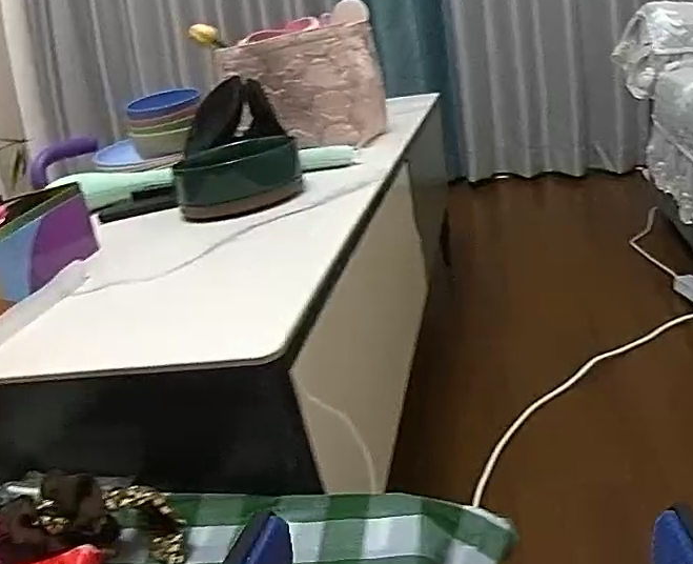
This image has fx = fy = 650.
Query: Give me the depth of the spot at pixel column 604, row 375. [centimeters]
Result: 97.1 centimeters.
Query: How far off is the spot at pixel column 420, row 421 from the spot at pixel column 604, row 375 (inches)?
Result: 12.2 inches.
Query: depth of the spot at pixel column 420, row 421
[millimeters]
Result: 954 millimeters.
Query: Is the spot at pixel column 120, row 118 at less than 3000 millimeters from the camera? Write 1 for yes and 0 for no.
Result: 1
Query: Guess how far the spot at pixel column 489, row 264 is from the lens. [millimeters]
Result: 1496 millimeters.
